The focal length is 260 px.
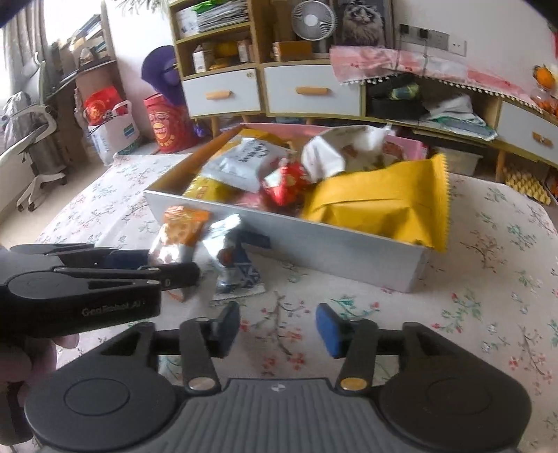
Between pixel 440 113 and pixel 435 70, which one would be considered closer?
pixel 435 70

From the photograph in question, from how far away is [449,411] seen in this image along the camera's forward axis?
3.9cm

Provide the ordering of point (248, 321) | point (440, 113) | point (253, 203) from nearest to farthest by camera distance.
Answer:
point (248, 321)
point (253, 203)
point (440, 113)

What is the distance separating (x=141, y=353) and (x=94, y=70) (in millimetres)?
1989

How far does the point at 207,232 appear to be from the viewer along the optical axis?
19.1 centimetres

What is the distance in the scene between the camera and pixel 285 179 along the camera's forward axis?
0.641 feet

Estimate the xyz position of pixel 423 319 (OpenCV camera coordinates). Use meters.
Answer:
(0.099, 0.051, 0.155)

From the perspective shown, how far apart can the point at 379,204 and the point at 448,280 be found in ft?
0.308

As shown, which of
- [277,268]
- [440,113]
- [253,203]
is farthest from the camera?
[440,113]

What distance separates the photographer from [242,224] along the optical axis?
0.195 m

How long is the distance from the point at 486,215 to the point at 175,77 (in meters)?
1.286

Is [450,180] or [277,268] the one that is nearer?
[277,268]

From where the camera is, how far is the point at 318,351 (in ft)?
0.491

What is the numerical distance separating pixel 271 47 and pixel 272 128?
2.696 ft

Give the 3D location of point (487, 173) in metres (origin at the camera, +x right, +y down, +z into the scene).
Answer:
(0.921, -0.324, 0.846)

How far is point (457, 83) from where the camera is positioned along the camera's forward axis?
24.09 inches

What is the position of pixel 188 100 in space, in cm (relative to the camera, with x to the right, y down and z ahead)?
(-41.7, -66.4, 99.5)

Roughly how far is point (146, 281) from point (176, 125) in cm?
134.0

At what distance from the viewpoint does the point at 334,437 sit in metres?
0.039

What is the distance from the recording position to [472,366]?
0.170 feet

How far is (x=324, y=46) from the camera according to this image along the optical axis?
830 millimetres

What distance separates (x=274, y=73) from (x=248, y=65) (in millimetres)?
113

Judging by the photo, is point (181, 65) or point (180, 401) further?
point (181, 65)
